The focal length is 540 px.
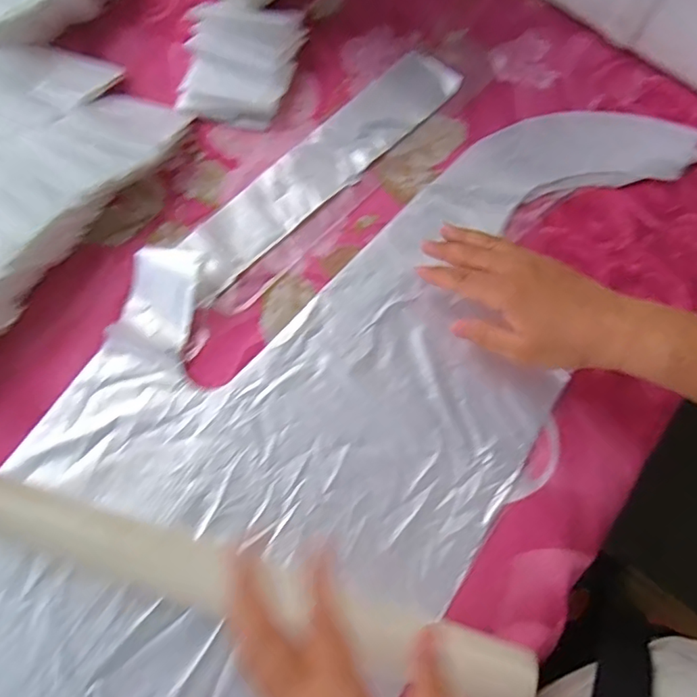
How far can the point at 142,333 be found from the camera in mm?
410

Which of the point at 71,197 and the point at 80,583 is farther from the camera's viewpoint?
the point at 71,197

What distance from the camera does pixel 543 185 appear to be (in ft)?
1.50

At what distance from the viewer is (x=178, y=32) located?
19.76 inches

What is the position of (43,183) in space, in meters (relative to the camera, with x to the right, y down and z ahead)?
(-0.226, -0.122, 0.404)

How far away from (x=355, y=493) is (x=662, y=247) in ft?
1.04

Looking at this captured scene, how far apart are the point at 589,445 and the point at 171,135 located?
1.332ft

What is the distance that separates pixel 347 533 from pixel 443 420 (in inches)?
4.13

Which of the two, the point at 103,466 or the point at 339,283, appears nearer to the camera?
the point at 103,466

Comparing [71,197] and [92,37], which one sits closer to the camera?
[71,197]

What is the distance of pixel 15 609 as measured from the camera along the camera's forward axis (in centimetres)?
34.9

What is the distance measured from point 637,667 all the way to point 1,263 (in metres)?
0.52

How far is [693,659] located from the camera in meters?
0.38

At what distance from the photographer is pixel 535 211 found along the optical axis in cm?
45.1

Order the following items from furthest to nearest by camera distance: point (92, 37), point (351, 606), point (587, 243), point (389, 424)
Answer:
1. point (92, 37)
2. point (587, 243)
3. point (389, 424)
4. point (351, 606)

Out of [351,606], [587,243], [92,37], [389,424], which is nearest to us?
[351,606]

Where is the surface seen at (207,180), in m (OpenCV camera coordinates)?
(-0.119, -0.141, 0.459)

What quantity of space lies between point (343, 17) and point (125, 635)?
1.783 ft

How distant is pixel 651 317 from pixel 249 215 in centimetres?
30.1

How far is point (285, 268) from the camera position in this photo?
43.5 cm

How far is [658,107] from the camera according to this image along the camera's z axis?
487 mm

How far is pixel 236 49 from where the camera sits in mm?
470

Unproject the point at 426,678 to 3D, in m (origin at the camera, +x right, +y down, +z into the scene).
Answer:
(0.036, 0.152, 0.247)
